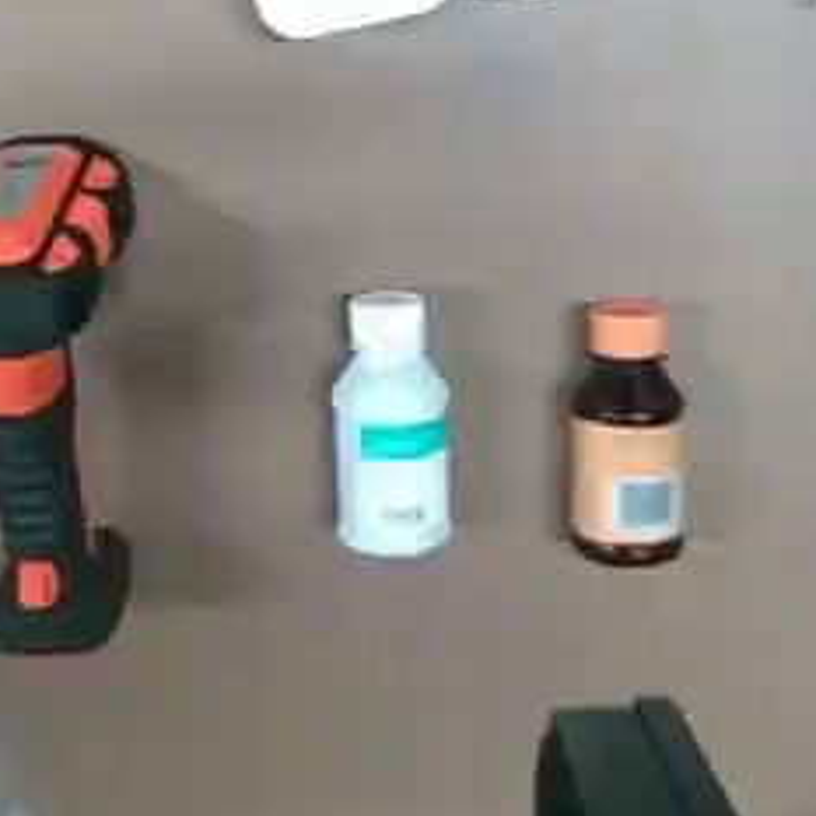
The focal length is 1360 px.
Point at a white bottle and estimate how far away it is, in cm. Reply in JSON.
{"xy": [390, 397], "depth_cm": 52.2}
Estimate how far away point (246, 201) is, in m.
0.546
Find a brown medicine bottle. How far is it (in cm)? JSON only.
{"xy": [625, 520], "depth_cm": 52.1}
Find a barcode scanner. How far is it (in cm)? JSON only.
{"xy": [19, 257], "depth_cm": 45.6}
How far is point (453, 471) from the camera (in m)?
0.566
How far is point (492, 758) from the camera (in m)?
0.596
